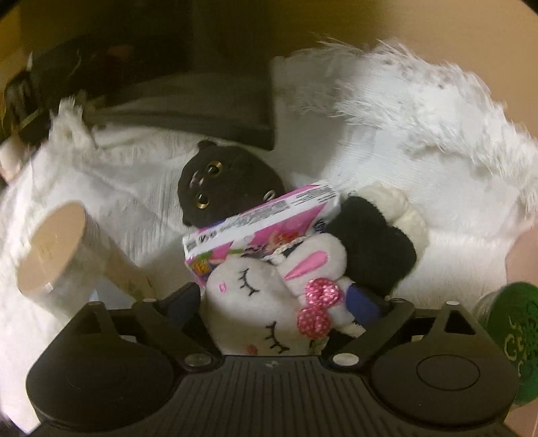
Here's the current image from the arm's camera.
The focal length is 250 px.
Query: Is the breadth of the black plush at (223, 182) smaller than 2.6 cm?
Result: No
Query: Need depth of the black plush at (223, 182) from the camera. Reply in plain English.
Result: It's about 14.8 cm away.
